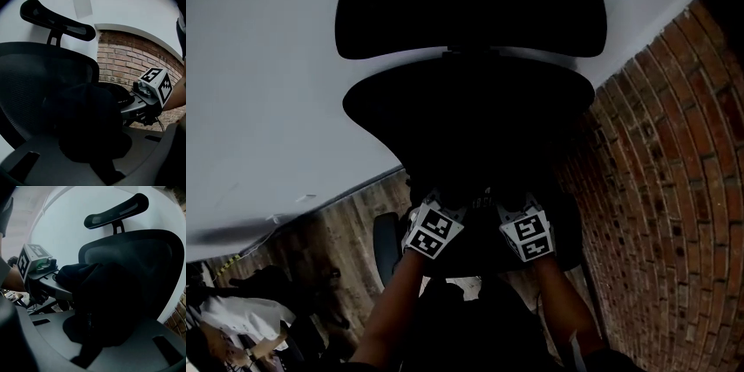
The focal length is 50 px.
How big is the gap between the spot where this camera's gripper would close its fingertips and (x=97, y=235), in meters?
0.436

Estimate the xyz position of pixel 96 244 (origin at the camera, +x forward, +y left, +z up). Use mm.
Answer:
(294, -16, 205)

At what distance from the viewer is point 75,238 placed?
0.412m

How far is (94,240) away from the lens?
359 millimetres

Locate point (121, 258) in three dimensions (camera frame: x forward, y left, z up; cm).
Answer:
(22.4, -12.8, 9.6)

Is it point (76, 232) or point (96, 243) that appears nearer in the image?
point (96, 243)

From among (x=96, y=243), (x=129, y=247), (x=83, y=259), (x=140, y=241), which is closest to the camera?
(x=140, y=241)

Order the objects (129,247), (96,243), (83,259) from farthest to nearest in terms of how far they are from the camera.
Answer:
(83,259) > (96,243) > (129,247)

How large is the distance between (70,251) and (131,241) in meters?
0.479

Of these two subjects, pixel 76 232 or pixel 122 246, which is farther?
pixel 76 232

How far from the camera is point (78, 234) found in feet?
1.292

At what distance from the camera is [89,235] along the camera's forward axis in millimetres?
358

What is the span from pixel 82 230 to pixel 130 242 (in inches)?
15.47

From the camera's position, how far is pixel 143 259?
15.5 centimetres

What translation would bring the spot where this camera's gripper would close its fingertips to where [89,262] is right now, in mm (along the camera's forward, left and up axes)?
(262, 36, 162)

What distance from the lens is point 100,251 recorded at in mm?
295

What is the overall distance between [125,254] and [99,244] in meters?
0.162

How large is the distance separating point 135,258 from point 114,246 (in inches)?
4.54

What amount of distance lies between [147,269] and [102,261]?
225 mm

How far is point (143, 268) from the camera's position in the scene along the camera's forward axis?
16.1 cm

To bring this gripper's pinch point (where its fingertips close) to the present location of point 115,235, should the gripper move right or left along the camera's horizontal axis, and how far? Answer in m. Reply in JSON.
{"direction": "right", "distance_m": 0.092}

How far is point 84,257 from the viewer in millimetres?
384

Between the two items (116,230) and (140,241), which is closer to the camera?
(140,241)

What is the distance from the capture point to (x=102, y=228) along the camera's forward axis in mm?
302

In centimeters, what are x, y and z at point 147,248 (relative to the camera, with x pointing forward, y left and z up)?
(13.2, -20.2, 11.8)

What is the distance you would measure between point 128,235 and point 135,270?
0.516 ft
